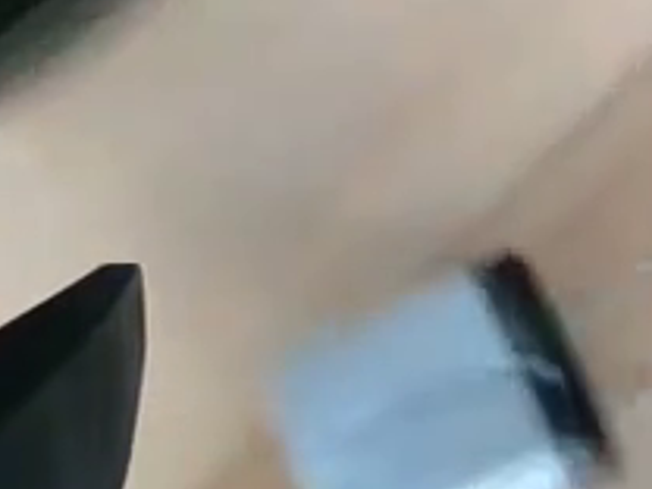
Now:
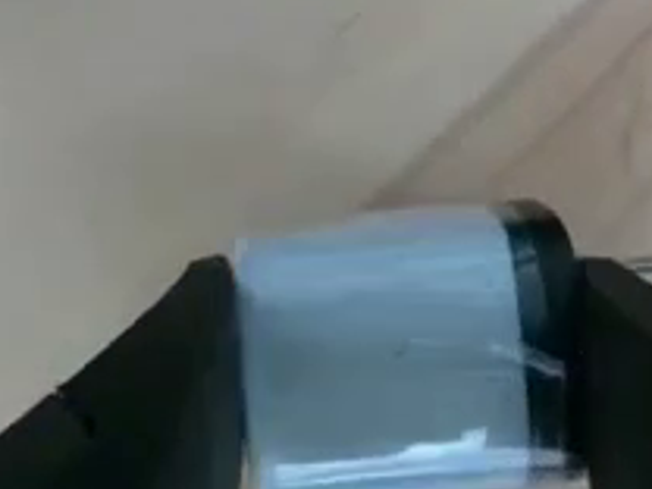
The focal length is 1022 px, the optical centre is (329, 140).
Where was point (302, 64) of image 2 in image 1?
[366, 148]
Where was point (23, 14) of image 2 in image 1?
[118, 109]
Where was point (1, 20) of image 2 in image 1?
[99, 116]
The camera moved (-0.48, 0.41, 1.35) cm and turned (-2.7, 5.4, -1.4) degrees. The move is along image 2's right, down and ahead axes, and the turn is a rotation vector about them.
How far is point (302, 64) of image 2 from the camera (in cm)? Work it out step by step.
In image 1: (366, 148)
Lens distortion: small
Corrected for the turn = (366, 148) rotated by (2.7, -5.4, 1.4) degrees = (270, 99)
Shift in y = 99 - 64 = 35 px
Pixels from centre = 99 - 140 = -41 px
Depth = (focal length · move down - pixels from centre · move ahead) / shift = (1022 · 0.41 - (-41) · 1.35) / 35 = (419.02 - (-55.35)) / 35 = 474.37 / 35 = 13.6 cm
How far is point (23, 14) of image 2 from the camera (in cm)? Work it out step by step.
In image 1: (118, 109)
Lens distortion: small
Corrected for the turn = (118, 109) rotated by (2.7, -5.4, 1.4) degrees = (16, 53)
Shift in y = 53 - 14 = 39 px
Pixels from centre = 53 - 140 = -87 px
Depth = (focal length · move down - pixels from centre · move ahead) / shift = (1022 · 0.41 - (-87) · 1.35) / 39 = (419.02 - (-117.45)) / 39 = 536.47 / 39 = 13.8 cm
